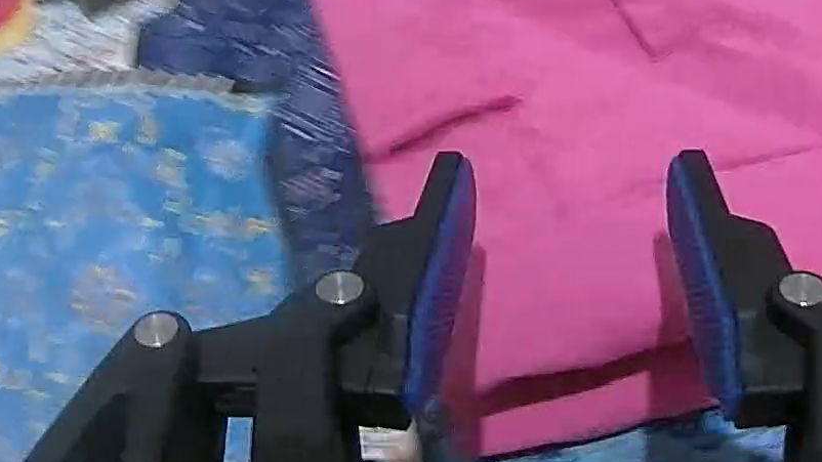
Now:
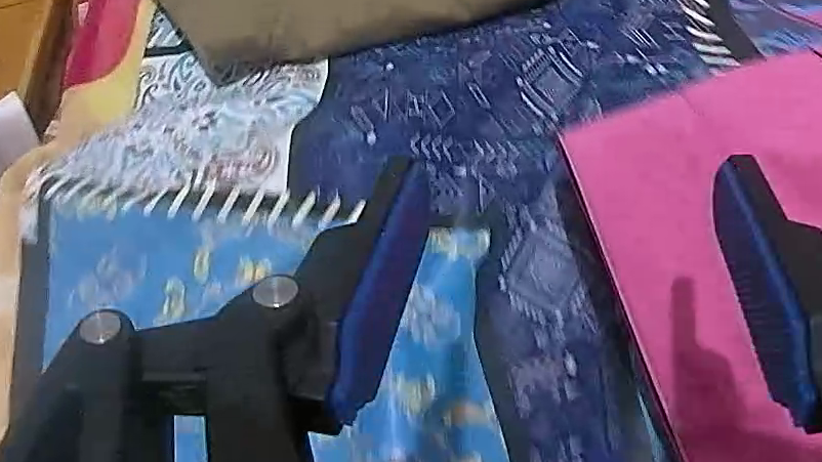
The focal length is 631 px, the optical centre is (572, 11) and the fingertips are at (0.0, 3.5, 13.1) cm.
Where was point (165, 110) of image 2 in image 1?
[47, 36]
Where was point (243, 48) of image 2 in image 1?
out of view
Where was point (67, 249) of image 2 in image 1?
out of view
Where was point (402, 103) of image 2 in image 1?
[226, 6]
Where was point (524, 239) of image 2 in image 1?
[299, 81]
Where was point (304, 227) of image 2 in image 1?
[145, 96]
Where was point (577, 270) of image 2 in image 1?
[335, 96]
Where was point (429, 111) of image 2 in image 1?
[242, 4]
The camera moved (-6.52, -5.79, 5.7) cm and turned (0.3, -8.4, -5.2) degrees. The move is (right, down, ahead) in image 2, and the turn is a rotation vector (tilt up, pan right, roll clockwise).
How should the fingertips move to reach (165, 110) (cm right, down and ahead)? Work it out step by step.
In image 1: (47, 36)
Lens distortion: too large to triangulate
Estimated depth ~ 26.6 cm
Right of the camera ~ -20.4 cm
Down from the camera ~ 5.0 cm
From the fingertips = (right, down, depth) - fingertips = (-20.4, 5.0, 26.6) - (0.0, 3.5, 13.1) = (-20.4, 1.5, 13.5) cm
Between the fingers? no
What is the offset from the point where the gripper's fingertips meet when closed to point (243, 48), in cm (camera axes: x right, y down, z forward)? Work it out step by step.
In image 1: out of view, so can't triangulate
Estimated depth ~ 29.1 cm
Right of the camera ~ -16.8 cm
Down from the camera ~ 1.9 cm
From the fingertips = (right, down, depth) - fingertips = (-16.8, 1.9, 29.1) - (0.0, 3.5, 13.1) = (-16.8, -1.6, 16.0) cm
Between the fingers? no
